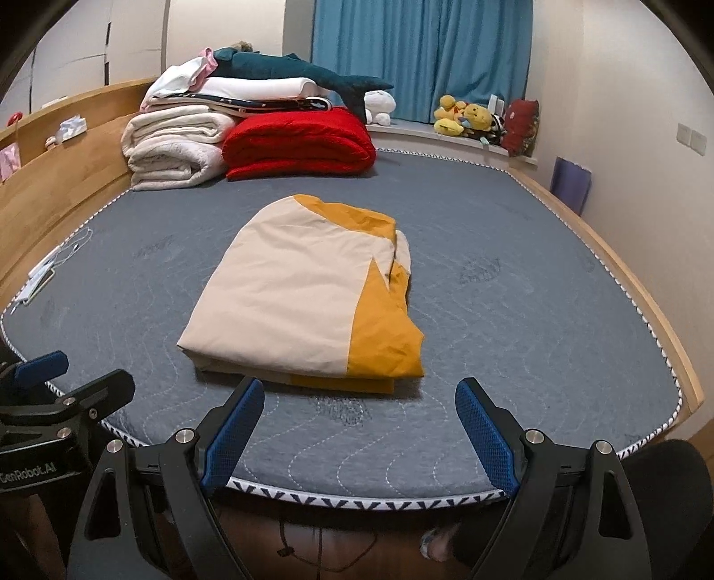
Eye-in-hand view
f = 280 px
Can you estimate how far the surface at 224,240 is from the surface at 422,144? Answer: 118.9 cm.
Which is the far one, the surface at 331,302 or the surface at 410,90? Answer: The surface at 410,90.
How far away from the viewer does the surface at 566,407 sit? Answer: 29.6 cm.
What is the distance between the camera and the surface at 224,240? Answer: 57.7 cm.
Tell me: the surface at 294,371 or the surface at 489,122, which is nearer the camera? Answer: The surface at 294,371.
